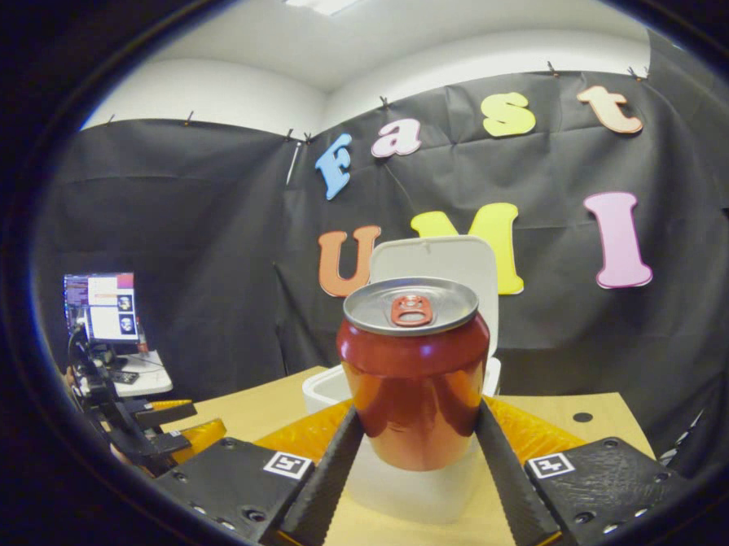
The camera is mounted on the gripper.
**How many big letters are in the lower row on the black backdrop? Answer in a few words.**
Three letters

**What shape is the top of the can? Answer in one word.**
Round

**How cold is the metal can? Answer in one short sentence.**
I can't tell the can's temperature from a photo.

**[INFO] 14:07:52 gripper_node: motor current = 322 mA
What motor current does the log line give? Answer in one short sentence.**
The motor current is 322 mA.

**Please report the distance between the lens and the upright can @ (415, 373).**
8.1 cm

